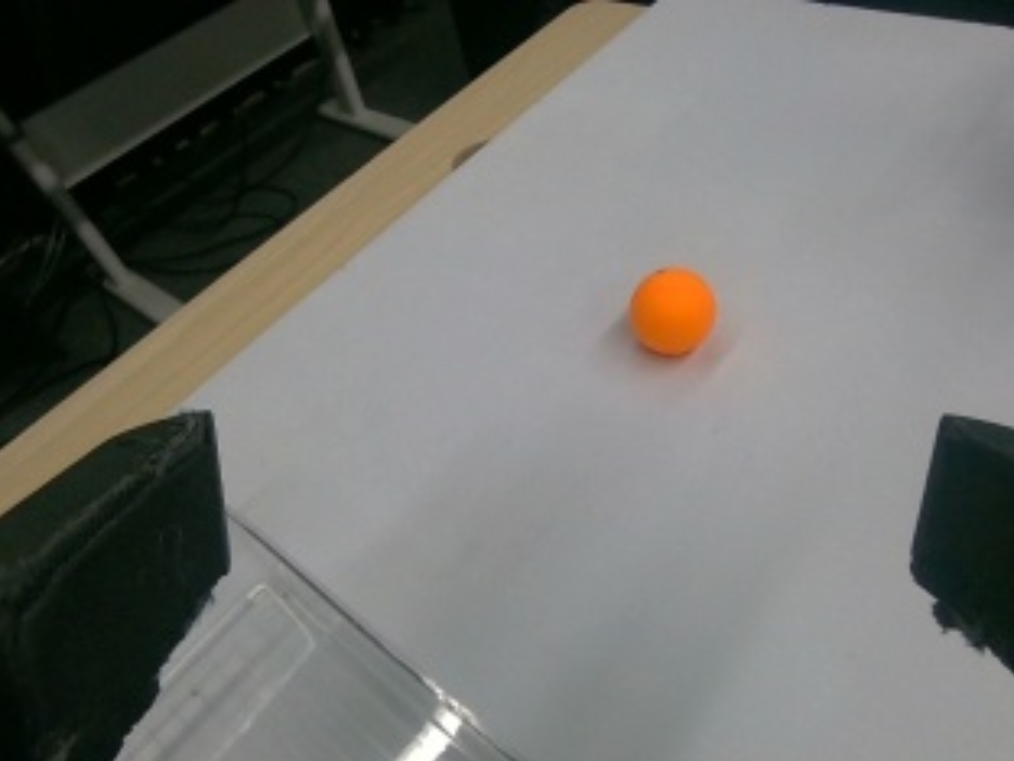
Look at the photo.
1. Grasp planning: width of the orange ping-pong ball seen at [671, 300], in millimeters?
around 39 millimeters
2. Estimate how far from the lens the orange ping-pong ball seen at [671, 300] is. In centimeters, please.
around 32.1 centimeters
